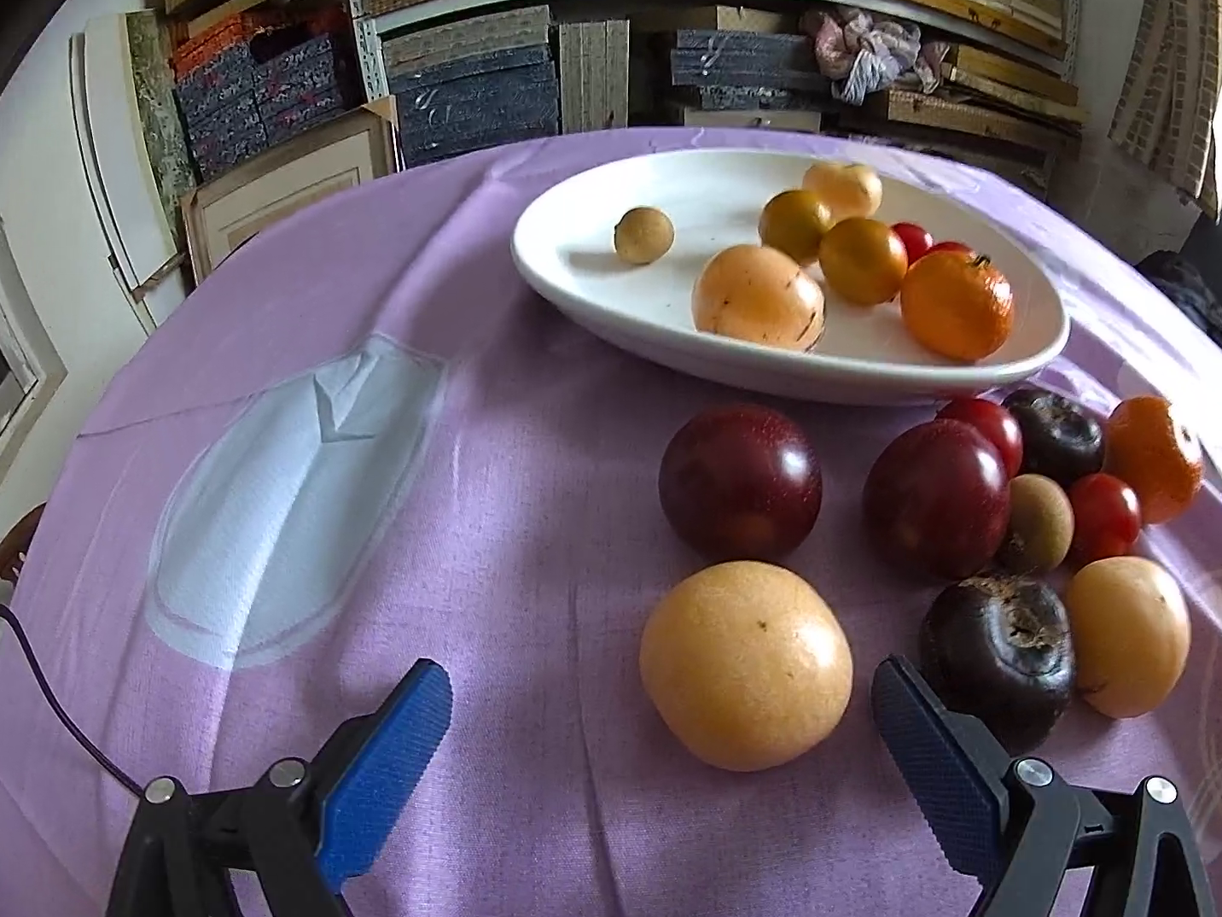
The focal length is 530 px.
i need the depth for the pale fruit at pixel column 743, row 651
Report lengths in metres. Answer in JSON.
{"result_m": 0.092}
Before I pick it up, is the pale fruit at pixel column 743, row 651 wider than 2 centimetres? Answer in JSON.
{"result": true}
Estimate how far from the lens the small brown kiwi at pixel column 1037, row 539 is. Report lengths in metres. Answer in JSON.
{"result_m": 0.118}
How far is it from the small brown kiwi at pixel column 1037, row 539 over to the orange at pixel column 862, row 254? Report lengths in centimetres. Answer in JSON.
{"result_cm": 13.1}
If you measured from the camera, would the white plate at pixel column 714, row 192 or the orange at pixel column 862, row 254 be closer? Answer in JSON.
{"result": "orange"}
